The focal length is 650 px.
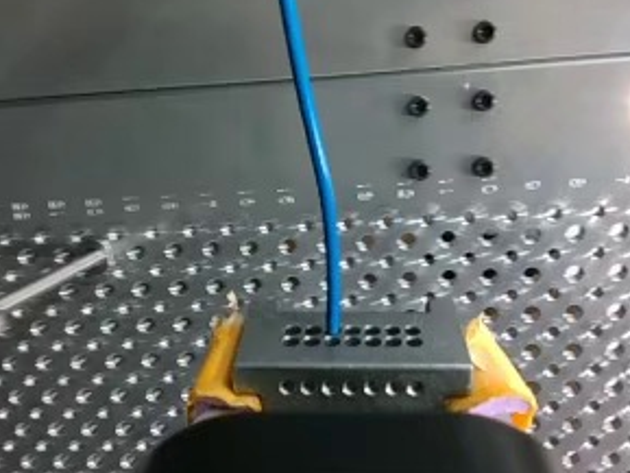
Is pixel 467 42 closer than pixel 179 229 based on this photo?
Yes

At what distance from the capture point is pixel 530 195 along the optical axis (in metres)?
0.310

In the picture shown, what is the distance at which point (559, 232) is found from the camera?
0.312 m

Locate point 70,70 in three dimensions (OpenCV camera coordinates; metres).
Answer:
(-0.119, -0.081, 0.330)

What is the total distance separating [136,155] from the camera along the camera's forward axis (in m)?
0.334

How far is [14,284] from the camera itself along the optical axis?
14.14 inches

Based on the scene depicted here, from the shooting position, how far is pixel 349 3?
30.4 cm

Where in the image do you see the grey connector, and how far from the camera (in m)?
(358, 347), 0.114 m

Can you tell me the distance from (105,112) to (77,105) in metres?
0.015

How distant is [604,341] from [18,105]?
12.40 inches

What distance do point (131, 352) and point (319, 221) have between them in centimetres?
12.7

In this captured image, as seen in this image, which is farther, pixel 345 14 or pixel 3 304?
pixel 345 14

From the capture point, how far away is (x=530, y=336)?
0.325 m

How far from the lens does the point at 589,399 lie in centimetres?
32.7

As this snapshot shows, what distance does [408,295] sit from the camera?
0.330 metres

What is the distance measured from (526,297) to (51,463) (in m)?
0.280

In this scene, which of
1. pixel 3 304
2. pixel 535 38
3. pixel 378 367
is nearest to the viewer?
pixel 378 367

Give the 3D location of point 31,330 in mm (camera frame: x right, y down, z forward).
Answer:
(-154, 51, 364)
